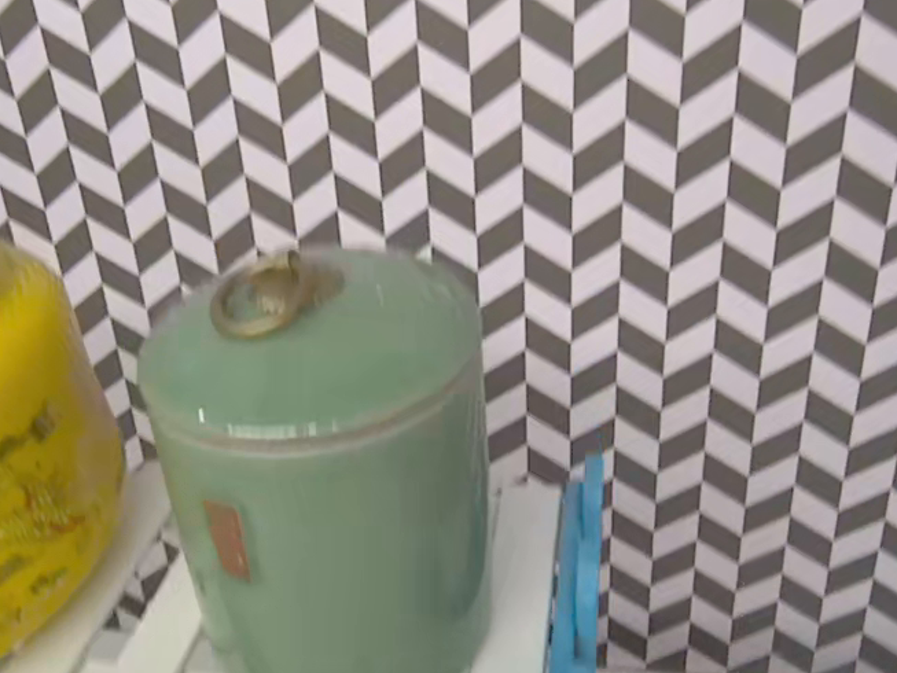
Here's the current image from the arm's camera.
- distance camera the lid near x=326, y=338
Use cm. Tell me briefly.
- 19.4 centimetres or so.
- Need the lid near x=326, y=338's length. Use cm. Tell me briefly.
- Around 7.6 centimetres long.
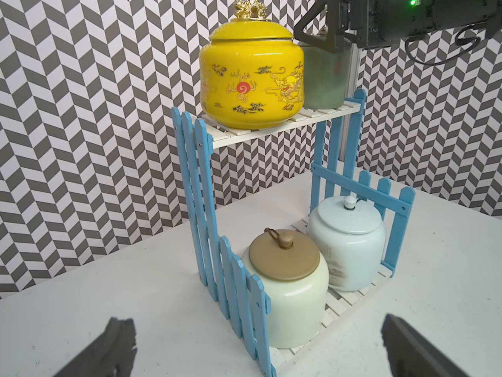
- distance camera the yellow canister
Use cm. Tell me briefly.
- 26.3 centimetres or so.
